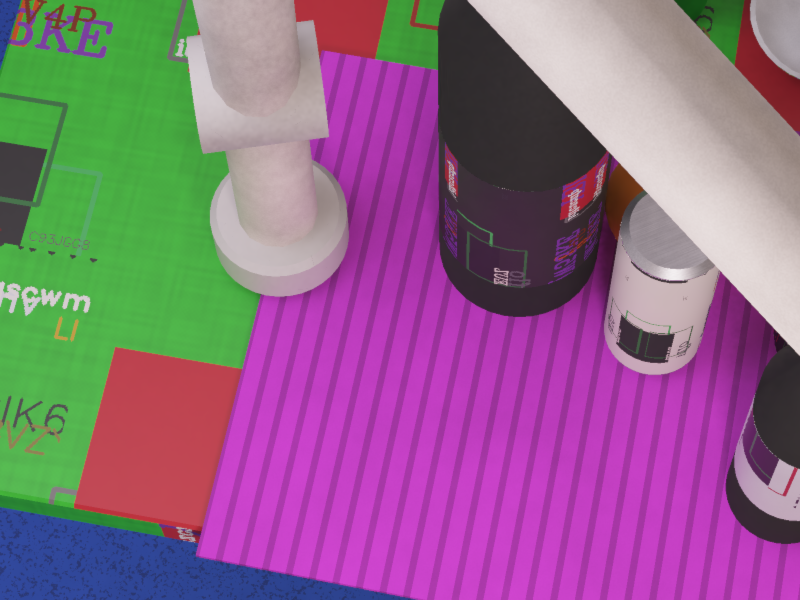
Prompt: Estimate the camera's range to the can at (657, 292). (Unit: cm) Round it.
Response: 110 cm

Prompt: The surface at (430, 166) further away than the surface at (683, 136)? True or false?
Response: True

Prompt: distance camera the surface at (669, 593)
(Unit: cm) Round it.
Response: 116 cm

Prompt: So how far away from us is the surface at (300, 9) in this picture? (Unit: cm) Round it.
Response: 131 cm

